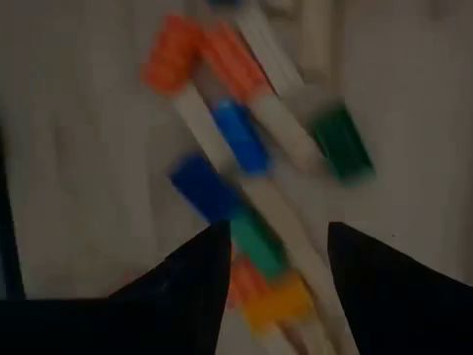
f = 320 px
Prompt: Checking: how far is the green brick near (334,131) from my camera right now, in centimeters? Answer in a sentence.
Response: The green brick near (334,131) appears at a camera distance of 28.7 centimeters.

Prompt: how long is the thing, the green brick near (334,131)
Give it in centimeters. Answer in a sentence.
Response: Based on the photo, the length of the green brick near (334,131) is estimated at 6.5 centimeters.

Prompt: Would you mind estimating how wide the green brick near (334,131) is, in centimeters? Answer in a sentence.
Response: The breadth of the green brick near (334,131) is about 3.4 centimeters.

